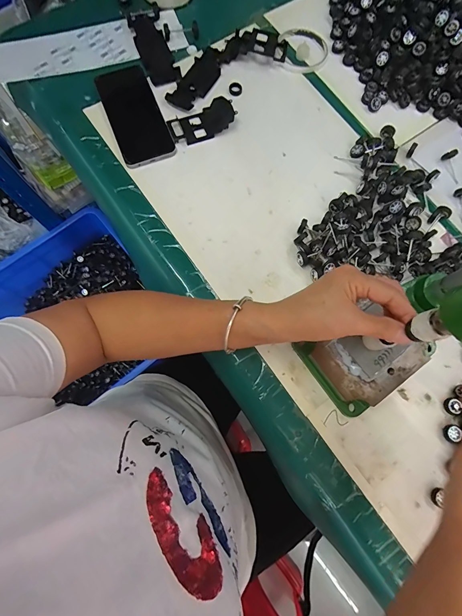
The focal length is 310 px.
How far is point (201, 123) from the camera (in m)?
0.440
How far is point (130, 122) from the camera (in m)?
0.443
